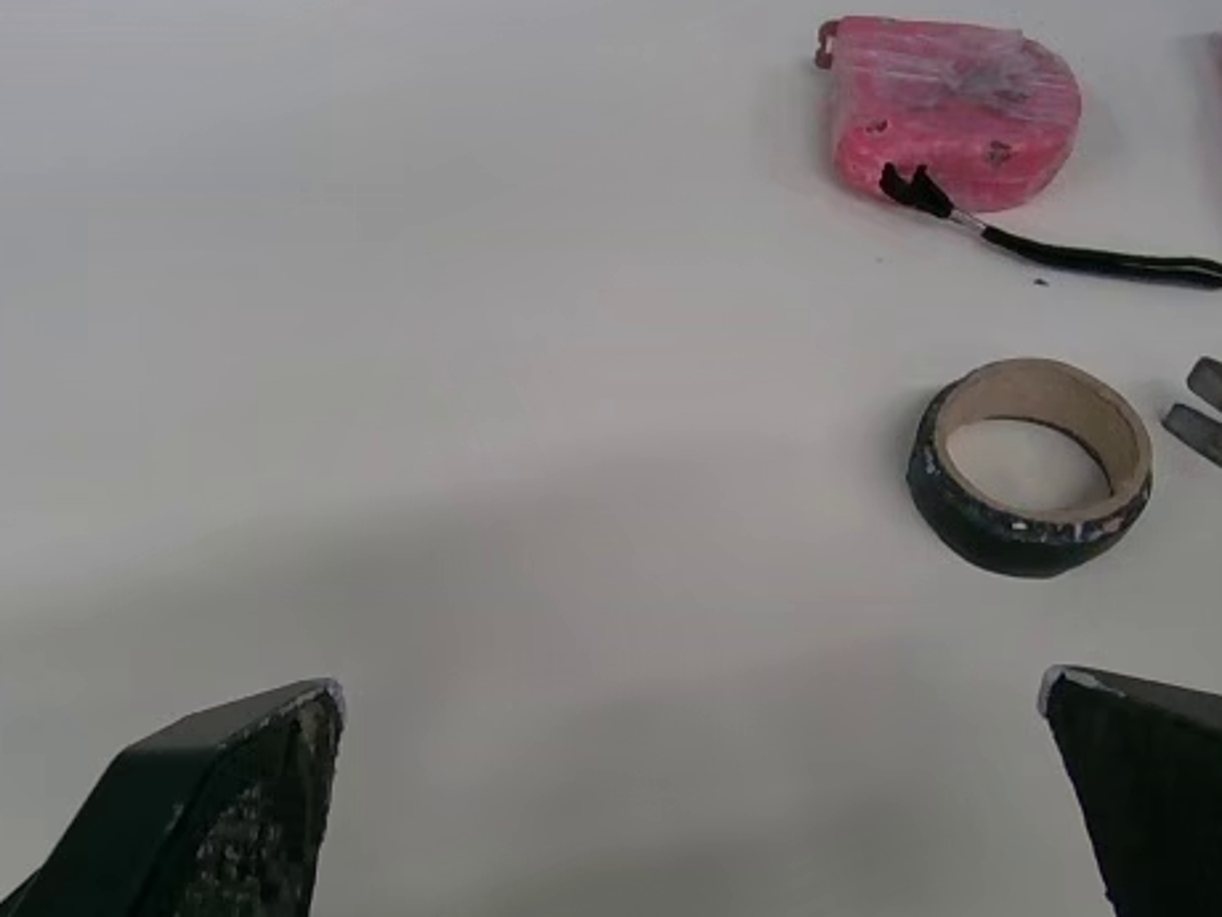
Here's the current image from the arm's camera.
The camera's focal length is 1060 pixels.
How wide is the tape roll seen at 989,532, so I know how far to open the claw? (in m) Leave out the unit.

0.038

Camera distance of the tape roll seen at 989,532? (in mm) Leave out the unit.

168

